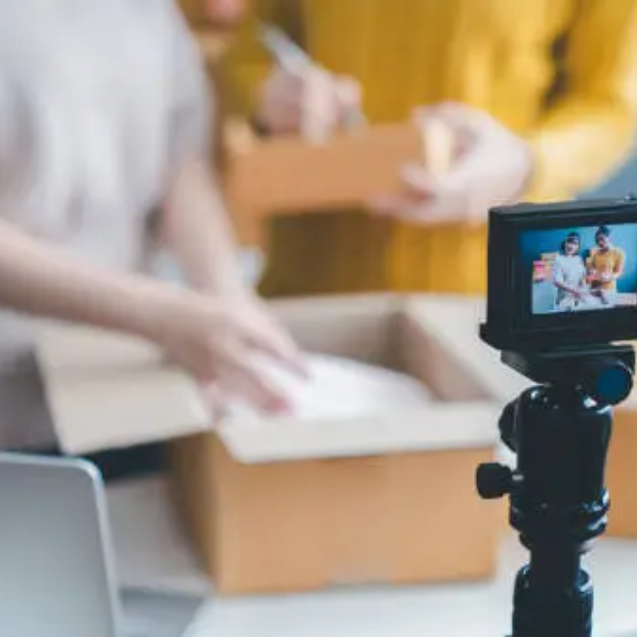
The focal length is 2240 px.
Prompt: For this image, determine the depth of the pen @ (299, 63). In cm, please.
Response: Approximately 184.8 cm.

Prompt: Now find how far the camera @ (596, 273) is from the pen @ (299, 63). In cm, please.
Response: Estimated: 68.4 cm.

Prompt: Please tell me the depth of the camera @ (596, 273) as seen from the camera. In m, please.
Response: 1.202 m or so.

